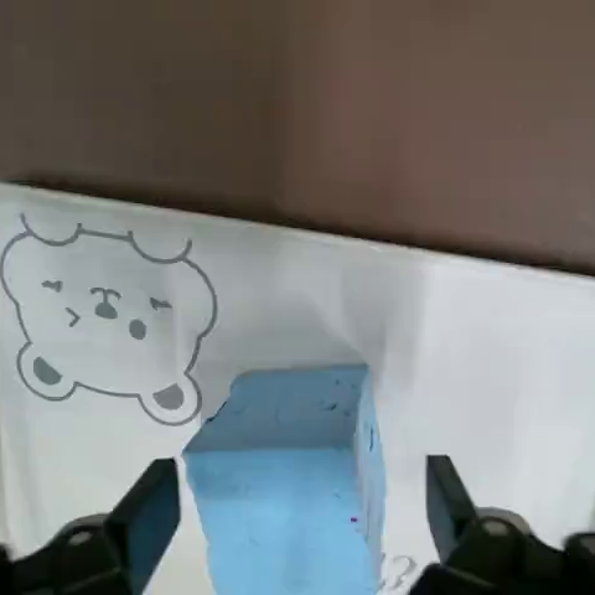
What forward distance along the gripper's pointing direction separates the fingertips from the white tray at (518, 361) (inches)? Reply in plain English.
Looking down the gripper's axis, the fingertips are behind the white tray at (518, 361) by 1.5 in.
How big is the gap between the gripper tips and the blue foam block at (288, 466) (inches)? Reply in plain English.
The Euclidean distance from the gripper fingertips to the blue foam block at (288, 466) is 0.5 in.
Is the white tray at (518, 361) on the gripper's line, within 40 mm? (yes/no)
no
